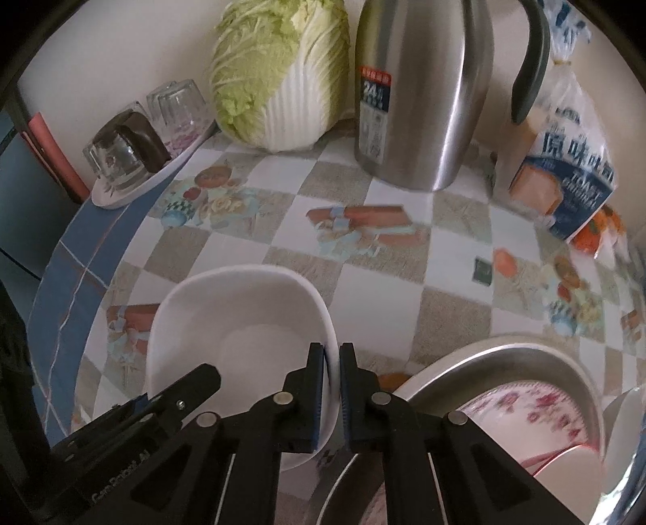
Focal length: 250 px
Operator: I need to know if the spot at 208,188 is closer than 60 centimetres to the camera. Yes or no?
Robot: Yes
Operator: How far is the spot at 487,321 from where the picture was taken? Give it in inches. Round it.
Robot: 7 inches
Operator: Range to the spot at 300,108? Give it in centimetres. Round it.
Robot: 19 centimetres
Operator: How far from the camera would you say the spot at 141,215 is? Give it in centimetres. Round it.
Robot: 24 centimetres
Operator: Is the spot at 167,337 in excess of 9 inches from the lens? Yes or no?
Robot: No
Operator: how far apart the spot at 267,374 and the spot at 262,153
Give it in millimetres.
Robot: 250 millimetres
